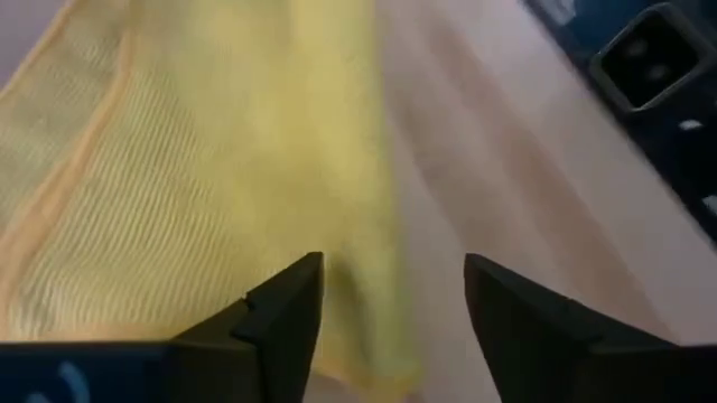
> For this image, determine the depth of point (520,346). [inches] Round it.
Around 3 inches
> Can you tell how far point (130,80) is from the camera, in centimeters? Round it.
Around 15 centimeters
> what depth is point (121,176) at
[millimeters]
Around 131 millimeters
